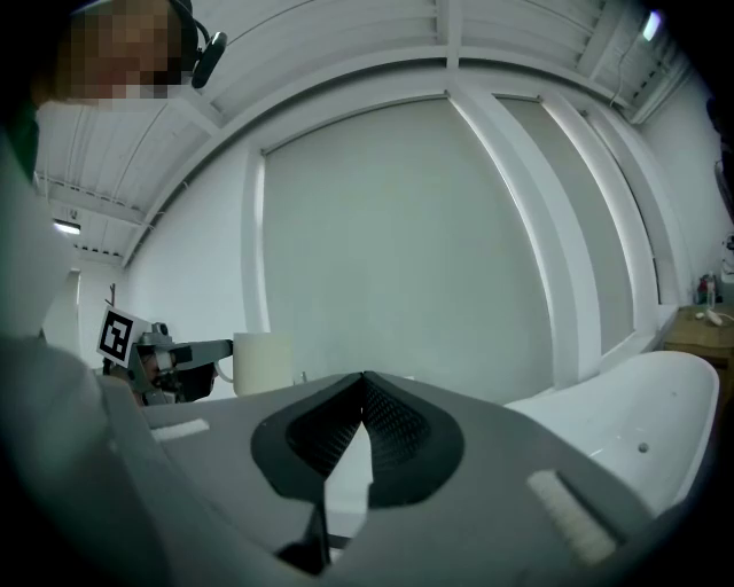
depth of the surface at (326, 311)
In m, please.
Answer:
0.984 m
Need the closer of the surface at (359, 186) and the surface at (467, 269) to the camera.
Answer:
the surface at (467, 269)
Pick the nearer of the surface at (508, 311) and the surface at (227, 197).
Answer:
the surface at (508, 311)
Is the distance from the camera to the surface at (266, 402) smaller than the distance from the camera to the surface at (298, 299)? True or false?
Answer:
true
